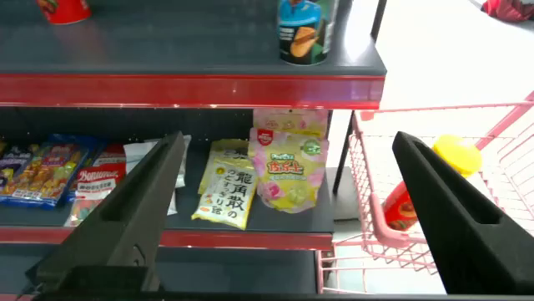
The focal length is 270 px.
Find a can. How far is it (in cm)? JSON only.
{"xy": [306, 16], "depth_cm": 28.9}
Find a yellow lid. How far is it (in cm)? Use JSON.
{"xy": [459, 151], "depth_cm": 38.0}
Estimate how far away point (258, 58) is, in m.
0.343
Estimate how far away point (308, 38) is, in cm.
30.6
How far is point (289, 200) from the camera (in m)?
0.635
